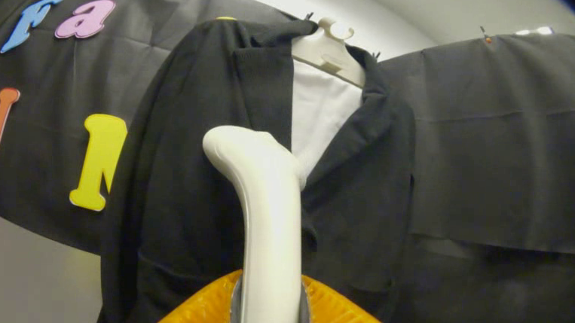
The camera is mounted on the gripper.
Seen from the camera, the spot at [185, 77] lies at a depth of 24.0 cm.
From the lens, the spot at [293, 102] is about 28.2 cm away.
The spot at [113, 276] has a depth from the camera of 18.3 cm.
distance from the spot at [441, 69] to the spot at [185, 77] is roughly 83.1 cm
How much farther the spot at [166, 65] is than the spot at [125, 239] from the camera: 4.2 cm.
